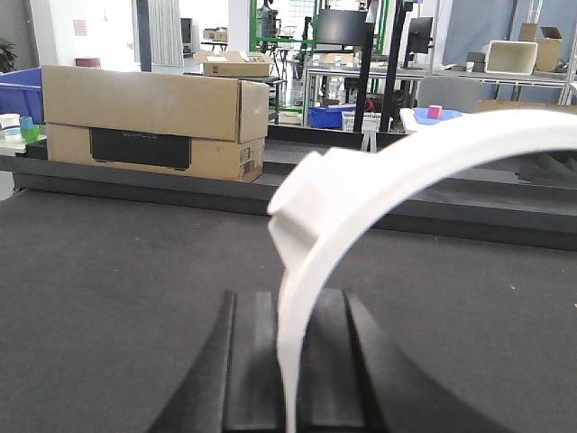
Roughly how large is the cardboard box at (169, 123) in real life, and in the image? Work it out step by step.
Actual span ≈ 50.5 cm
Edges: (44, 113), (266, 132)
Span in the image = √((266 − 44)² + (132 − 113)²) = 223 px
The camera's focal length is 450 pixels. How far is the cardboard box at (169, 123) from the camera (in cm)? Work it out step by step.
Distance = focal length × actual span ÷ span in the image = 450 × 50.5 ÷ 223 = 101.9 cm
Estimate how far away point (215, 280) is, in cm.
75.2
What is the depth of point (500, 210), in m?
0.889
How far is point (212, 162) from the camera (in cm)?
99.8
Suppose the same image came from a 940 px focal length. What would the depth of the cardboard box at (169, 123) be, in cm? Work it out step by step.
Distance = focal length × actual span ÷ span in the image = 940 × 50.5 ÷ 223 = 212.9 cm
